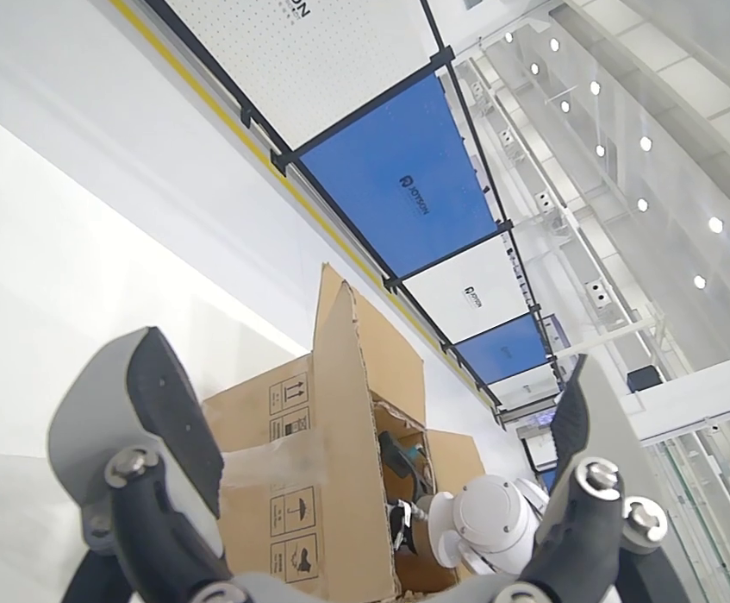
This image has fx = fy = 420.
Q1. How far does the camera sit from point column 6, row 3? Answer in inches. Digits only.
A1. 50.4

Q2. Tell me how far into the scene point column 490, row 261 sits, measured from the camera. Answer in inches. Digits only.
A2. 141.1

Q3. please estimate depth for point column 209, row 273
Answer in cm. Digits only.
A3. 163.1

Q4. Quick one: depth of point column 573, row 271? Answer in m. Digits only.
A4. 6.103

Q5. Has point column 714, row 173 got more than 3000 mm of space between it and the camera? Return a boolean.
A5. true

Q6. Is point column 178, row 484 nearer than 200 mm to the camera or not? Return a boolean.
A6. true

